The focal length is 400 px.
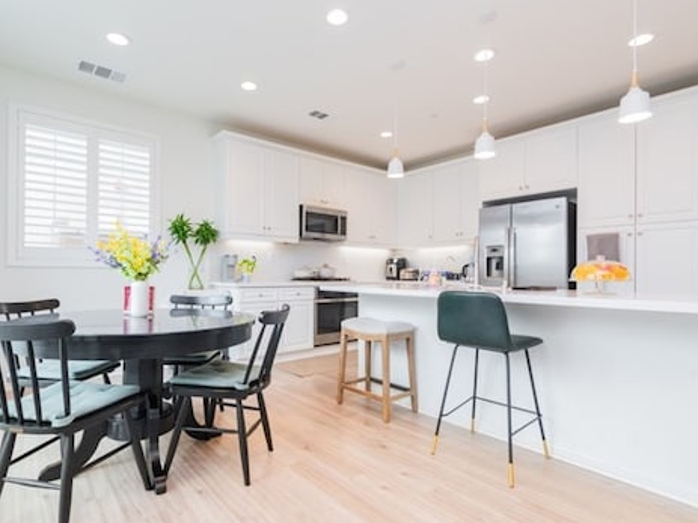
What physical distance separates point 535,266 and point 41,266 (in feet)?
16.1

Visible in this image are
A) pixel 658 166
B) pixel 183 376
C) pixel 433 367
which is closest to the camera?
pixel 183 376

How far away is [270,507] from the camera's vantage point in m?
1.80

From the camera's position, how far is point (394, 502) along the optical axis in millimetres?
1863

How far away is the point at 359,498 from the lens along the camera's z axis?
190 centimetres

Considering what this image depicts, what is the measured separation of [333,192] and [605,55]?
11.0 feet

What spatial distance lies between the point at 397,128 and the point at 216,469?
4214 millimetres

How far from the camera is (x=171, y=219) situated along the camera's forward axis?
4435mm

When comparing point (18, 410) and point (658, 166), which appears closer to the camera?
point (18, 410)

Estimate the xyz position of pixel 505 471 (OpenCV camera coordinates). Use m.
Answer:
(0.85, 1.14, 2.18)

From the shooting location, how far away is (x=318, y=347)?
16.7 feet

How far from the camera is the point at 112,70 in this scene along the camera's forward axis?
3.55m

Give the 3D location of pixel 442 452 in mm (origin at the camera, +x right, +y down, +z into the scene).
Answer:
(552, 1139, 2384)

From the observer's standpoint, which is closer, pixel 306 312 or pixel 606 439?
pixel 606 439

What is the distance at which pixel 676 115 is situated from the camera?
144 inches

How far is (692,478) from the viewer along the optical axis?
1.91 meters

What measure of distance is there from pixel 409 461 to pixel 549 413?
885 mm

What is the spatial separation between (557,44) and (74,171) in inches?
172

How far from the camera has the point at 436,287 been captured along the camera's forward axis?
2.96 m

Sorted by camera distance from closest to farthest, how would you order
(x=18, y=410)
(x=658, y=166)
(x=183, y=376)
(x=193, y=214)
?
(x=18, y=410), (x=183, y=376), (x=658, y=166), (x=193, y=214)

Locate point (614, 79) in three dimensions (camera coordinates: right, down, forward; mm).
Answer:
(2386, -1641, 3737)

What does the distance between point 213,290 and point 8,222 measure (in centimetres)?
196
